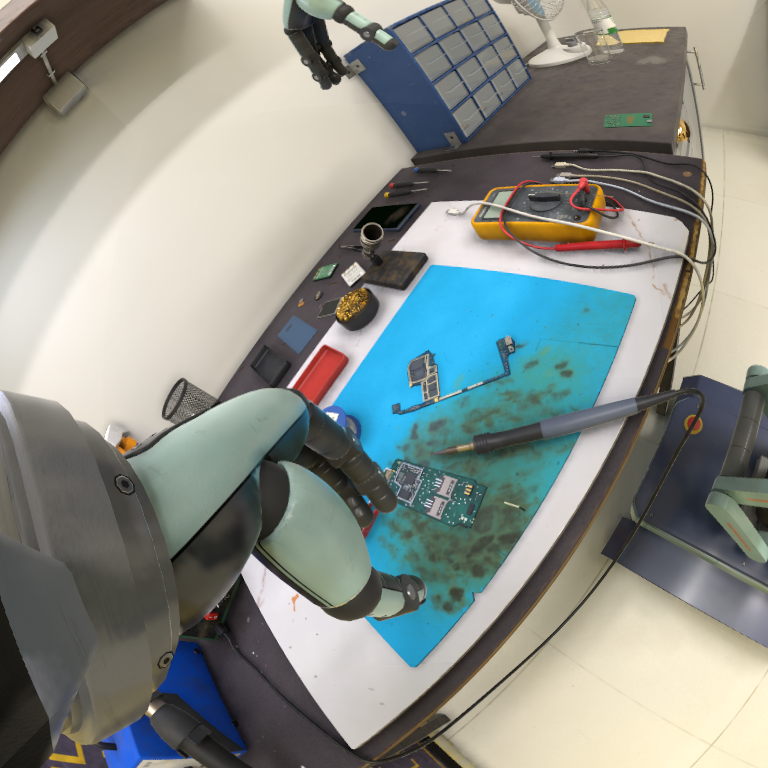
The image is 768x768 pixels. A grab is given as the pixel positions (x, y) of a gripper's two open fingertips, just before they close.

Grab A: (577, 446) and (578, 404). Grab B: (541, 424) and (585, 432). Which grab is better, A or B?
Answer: A

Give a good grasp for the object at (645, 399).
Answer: [[558, 407], [566, 450]]

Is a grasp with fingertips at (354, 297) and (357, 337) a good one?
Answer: Yes

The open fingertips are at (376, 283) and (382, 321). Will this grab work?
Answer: No

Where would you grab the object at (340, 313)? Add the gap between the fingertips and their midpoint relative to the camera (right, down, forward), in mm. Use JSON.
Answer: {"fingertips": [[339, 334], [382, 290]], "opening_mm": 83, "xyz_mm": [-31, -96, 473]}

